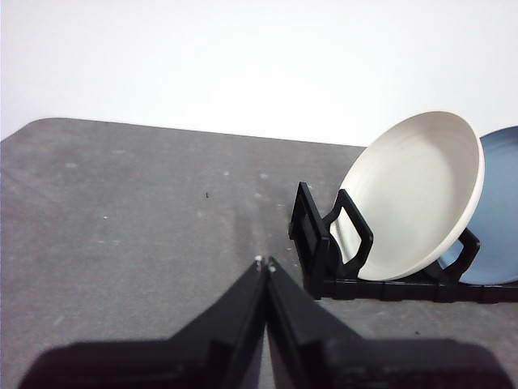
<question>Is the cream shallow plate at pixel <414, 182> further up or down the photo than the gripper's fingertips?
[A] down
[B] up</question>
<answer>[B] up</answer>
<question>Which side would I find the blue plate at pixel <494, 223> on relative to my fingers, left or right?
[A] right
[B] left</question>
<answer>[A] right</answer>
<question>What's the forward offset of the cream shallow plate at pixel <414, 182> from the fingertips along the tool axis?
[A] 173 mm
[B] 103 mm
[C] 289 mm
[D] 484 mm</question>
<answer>[C] 289 mm</answer>
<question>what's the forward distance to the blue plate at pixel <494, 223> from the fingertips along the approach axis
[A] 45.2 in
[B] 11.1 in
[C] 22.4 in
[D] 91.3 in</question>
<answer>[B] 11.1 in</answer>
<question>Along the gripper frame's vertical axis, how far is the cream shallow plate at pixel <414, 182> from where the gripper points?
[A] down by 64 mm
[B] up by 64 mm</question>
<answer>[A] down by 64 mm</answer>
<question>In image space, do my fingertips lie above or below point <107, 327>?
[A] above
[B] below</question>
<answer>[A] above</answer>
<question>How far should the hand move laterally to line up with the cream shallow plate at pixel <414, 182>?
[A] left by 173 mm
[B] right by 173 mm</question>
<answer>[B] right by 173 mm</answer>
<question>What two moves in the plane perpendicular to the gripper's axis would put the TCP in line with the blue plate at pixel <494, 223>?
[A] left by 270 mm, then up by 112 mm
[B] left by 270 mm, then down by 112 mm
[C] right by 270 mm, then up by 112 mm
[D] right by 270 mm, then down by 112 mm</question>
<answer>[D] right by 270 mm, then down by 112 mm</answer>
